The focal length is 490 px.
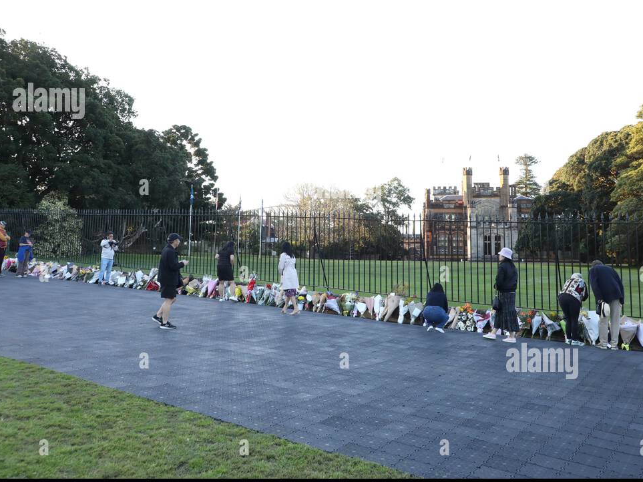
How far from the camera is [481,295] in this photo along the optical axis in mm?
15921

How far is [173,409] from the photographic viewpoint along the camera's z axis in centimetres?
518

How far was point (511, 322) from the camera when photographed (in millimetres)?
9218

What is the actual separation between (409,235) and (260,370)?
23.9 ft

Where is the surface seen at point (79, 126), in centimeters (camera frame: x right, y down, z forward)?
(-1678, -800, 3448)

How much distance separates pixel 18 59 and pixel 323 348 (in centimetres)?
3349

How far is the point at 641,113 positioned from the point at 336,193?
28.1 meters

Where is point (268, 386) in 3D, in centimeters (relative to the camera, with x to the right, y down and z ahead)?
(-65, 179, 616)

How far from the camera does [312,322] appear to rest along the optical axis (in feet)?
36.8

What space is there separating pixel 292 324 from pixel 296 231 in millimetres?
6239

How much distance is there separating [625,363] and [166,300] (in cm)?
846

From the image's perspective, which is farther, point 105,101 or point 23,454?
point 105,101

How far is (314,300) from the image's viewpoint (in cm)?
1282

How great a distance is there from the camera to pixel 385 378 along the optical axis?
21.7 ft

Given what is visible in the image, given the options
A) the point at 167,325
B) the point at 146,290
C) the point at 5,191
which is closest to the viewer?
the point at 167,325

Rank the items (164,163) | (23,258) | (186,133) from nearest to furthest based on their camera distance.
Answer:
(23,258) → (164,163) → (186,133)

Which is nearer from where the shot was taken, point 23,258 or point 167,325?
point 167,325

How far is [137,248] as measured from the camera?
2298 cm

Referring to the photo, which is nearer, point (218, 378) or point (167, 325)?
point (218, 378)

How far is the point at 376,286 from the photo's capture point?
1628 cm

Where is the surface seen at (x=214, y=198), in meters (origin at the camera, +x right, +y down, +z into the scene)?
(-10.74, -4.31, 49.66)

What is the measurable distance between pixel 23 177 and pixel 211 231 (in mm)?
19312

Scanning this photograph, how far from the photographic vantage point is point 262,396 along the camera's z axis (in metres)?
5.73
